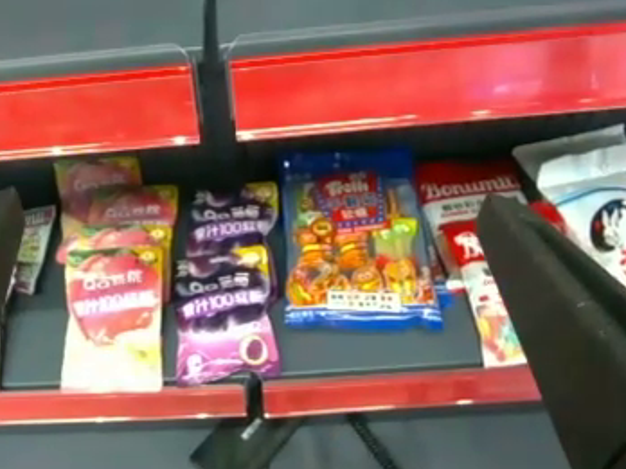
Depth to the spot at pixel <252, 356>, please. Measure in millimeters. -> Approximately 605 millimeters
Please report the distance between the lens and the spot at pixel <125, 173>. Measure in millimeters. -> Approximately 730 millimeters
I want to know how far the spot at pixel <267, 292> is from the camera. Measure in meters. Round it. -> Approximately 0.65 meters
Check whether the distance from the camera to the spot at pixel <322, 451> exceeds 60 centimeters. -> Yep
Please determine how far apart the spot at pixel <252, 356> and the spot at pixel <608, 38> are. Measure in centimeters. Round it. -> Approximately 43 centimeters
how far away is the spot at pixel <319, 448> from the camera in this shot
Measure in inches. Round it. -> Approximately 38 inches
